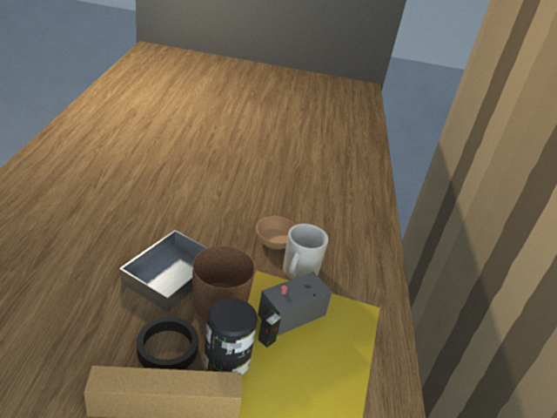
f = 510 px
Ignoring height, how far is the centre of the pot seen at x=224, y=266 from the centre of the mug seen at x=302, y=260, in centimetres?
19
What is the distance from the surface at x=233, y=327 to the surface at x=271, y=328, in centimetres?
10
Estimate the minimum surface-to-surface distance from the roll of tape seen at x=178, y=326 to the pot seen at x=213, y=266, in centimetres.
4
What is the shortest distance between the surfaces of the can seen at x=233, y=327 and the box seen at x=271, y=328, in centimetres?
3
